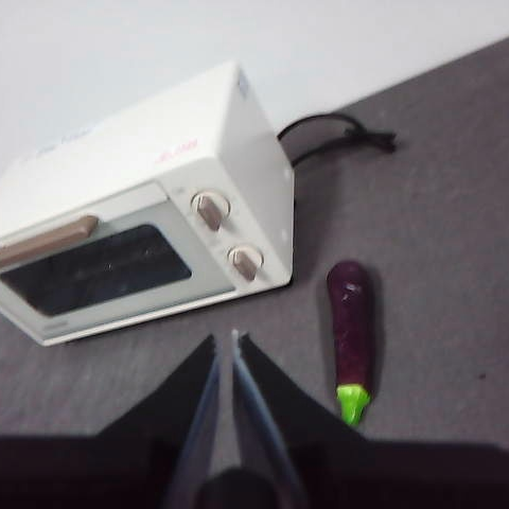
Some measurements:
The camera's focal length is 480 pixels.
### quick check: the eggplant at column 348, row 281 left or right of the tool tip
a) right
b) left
a

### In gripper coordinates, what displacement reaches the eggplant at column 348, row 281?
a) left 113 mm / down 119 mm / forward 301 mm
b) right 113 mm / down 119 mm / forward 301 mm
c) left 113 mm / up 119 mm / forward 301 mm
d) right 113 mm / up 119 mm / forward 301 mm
b

